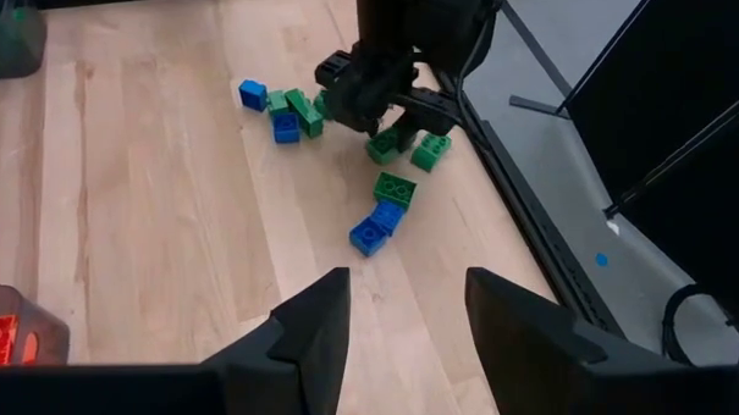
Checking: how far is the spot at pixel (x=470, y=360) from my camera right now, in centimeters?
41.3 cm

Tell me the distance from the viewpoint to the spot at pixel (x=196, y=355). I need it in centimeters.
39.2 cm

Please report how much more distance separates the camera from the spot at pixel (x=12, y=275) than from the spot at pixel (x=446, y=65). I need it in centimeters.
6.3 cm

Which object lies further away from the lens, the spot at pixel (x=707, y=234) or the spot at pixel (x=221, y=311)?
the spot at pixel (x=707, y=234)

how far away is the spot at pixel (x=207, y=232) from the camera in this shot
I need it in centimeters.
45.7 cm

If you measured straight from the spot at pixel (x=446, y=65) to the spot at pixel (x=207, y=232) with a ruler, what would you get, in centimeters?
31.6 cm

